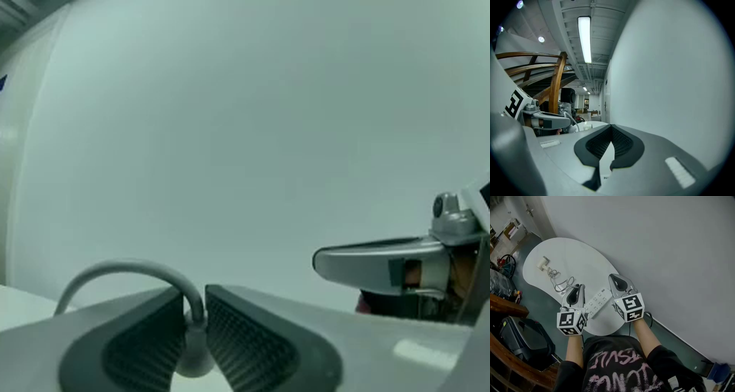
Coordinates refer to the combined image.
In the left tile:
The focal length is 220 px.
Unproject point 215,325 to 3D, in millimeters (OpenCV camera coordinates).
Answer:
(-12, 66, 102)

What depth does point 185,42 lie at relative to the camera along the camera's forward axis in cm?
51.4

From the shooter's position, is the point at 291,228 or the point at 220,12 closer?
the point at 291,228

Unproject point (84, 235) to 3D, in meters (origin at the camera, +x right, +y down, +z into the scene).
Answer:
(-0.449, 0.123, 0.504)

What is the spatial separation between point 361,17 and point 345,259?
0.64 meters

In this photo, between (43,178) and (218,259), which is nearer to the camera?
(218,259)

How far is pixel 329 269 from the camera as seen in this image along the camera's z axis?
17.5 centimetres

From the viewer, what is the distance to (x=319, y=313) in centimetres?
7.9

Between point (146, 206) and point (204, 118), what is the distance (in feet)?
0.85

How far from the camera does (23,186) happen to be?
55.6 cm

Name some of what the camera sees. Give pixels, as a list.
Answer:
- cord (116, 267)

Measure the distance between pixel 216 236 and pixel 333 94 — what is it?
1.334 ft

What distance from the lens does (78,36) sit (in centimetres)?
59.0

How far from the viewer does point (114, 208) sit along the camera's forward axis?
0.50 m

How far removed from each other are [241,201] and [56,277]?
2.065 ft

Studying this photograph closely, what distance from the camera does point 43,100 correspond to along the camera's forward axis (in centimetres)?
58.2

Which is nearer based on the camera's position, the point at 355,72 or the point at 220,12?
the point at 355,72

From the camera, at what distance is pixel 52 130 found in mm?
556
